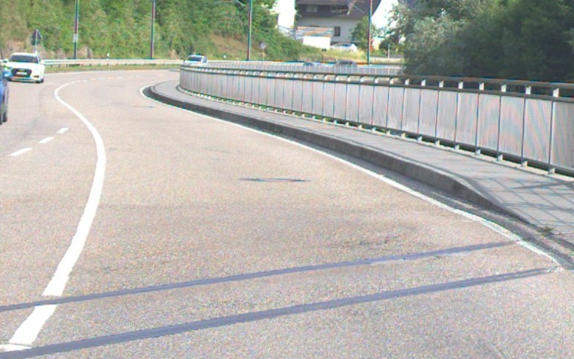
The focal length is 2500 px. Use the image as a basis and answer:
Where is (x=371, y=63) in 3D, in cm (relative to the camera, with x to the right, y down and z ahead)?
(192, -261, 5683)

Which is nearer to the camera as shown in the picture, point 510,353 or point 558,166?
point 510,353

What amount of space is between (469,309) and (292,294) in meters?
1.40

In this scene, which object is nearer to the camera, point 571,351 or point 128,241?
point 571,351

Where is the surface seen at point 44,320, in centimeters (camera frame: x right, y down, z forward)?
(-142, 81, 1466)

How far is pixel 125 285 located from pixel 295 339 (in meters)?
3.24

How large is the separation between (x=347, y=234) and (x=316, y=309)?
20.1ft

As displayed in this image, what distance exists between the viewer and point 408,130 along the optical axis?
44.4 meters

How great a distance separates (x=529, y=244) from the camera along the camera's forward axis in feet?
69.4

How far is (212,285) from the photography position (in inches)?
667

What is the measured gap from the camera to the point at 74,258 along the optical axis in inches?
740

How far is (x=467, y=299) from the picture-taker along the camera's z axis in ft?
53.6

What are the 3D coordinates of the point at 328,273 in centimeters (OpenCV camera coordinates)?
(30, 67, 1797)

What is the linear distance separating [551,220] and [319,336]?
1016 centimetres

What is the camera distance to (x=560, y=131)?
3354 cm

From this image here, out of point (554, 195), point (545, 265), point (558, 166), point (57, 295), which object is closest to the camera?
point (57, 295)

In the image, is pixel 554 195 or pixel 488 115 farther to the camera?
pixel 488 115

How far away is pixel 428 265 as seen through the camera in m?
18.9

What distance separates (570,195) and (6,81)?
30315 mm

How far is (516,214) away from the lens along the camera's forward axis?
2460 cm

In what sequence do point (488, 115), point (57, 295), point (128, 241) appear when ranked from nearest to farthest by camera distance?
point (57, 295) < point (128, 241) < point (488, 115)

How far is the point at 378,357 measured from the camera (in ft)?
43.0

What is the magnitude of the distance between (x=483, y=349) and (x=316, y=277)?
165 inches
